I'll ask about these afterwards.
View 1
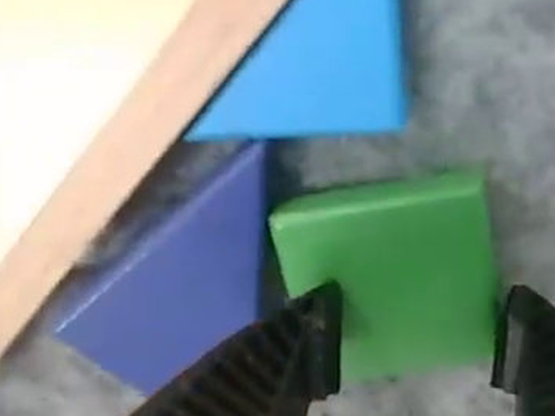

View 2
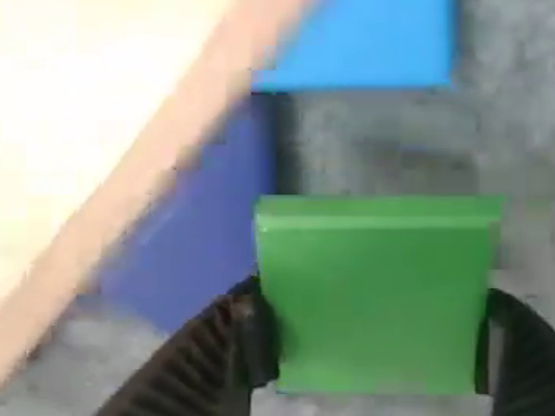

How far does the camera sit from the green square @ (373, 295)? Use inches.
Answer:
about 4.5 in
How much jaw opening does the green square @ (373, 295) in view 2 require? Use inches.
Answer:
about 1.4 in
